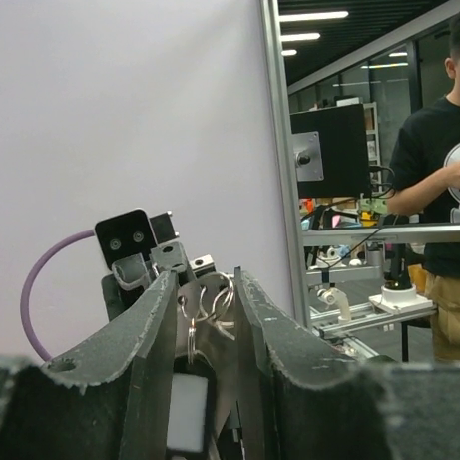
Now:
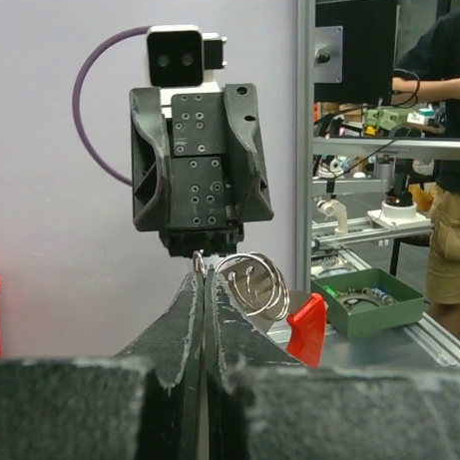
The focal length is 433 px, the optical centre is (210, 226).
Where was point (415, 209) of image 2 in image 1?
[415, 291]
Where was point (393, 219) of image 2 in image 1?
[395, 303]
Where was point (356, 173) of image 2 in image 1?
[353, 259]
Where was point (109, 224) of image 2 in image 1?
hidden
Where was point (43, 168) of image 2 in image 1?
[46, 278]
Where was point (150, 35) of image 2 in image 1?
moved
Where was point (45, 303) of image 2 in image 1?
hidden
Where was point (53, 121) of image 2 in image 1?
[56, 234]
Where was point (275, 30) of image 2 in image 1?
[257, 140]
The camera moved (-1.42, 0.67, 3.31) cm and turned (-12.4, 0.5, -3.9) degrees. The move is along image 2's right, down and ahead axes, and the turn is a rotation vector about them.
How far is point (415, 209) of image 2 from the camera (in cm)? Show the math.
In image 1: (415, 291)
Lens distortion: small
Without the rotation = (415, 291) rotated by (12.4, -0.5, 3.9) degrees = (406, 210)
Parallax in x = 406 - 415 = -9 px, too small to triangulate
Depth by eye ≈ 145.7 cm
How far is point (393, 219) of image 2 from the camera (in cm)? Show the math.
In image 1: (395, 303)
Lens distortion: small
Without the rotation = (395, 303) rotated by (12.4, -0.5, 3.9) degrees = (385, 220)
Parallax in x = 385 - 393 = -8 px, too small to triangulate
Depth by eye ≈ 144.8 cm
